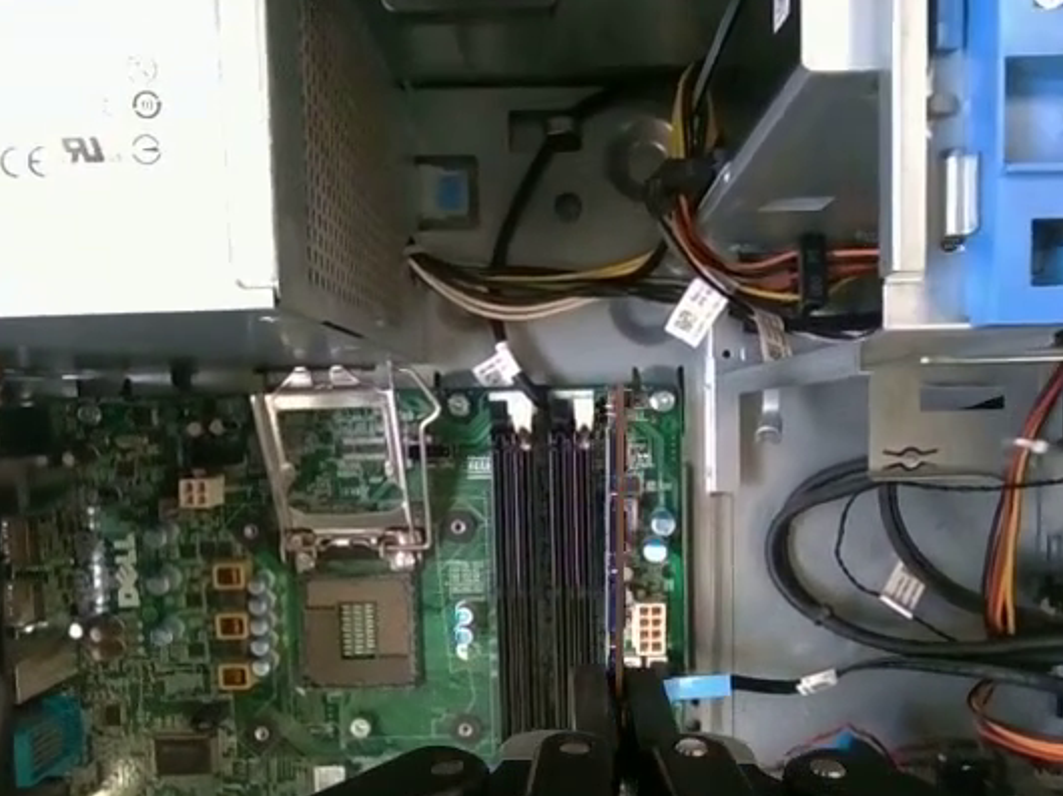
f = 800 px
**How wide should I open the fingers to get around the processor socket?**
about 39 mm

**Can you tell how far the processor socket is from the camera?**
about 286 mm

